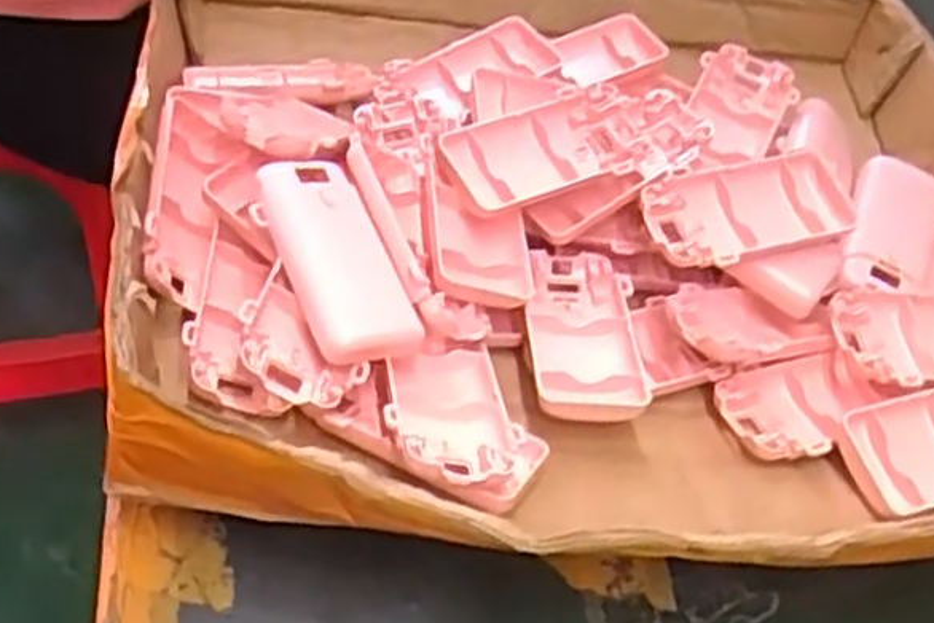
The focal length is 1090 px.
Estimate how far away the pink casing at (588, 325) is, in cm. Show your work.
Opposite edges: (569, 254), (599, 422)
Physical span: about 7.3 cm
Span in the image = sqrt((599 - 569)^2 + (422 - 254)^2) = 171 px
Distance from the camera = focal length * physical span / span in the image = 1090 * 7.3 / 171 = 46.5 cm
